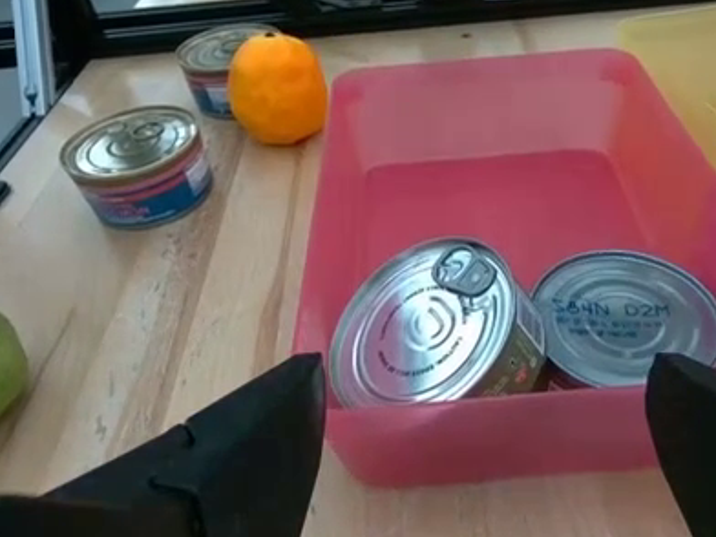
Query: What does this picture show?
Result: A black gripper is positioned over a red plastic bin holding two cans on a wooden surface, with two more cans and an orange fruit beside it.
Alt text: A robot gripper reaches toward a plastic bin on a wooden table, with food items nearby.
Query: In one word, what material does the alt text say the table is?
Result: Wooden
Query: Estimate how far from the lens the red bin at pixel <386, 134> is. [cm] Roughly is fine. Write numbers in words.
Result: Forty centimetres.
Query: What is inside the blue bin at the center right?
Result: The bin is red; it holds two cans.
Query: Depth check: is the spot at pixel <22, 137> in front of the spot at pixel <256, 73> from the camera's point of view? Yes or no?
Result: No.
